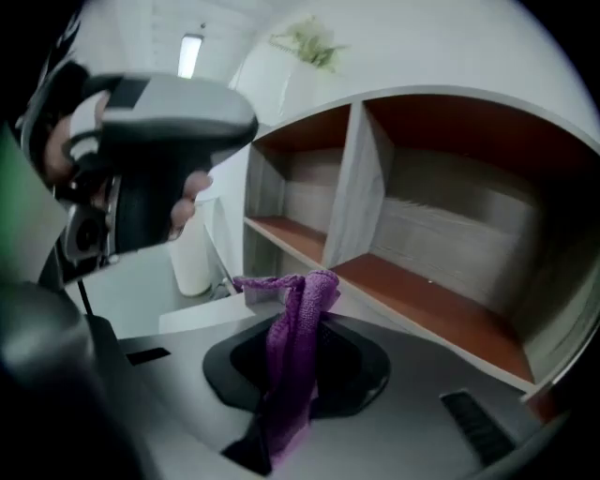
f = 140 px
<question>the depth at the spot seen at 422,306? (Unit: inches) Roughly is fine.</question>
<answer>It's 5 in away.</answer>
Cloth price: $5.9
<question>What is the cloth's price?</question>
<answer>$5.9</answer>
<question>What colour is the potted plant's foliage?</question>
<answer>Green</answer>
<question>Which is the more faraway one, the spot at pixel 208,234 or the spot at pixel 422,203?</question>
<answer>Looks like the spot at pixel 208,234.</answer>
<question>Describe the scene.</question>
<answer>A wide-angle view shows a cloth draped over a dark base on a grey surface, with an open shelving unit behind it. At the left, a hand holds a grey and black handheld device. A plant and a ceiling light are visible in the background.</answer>
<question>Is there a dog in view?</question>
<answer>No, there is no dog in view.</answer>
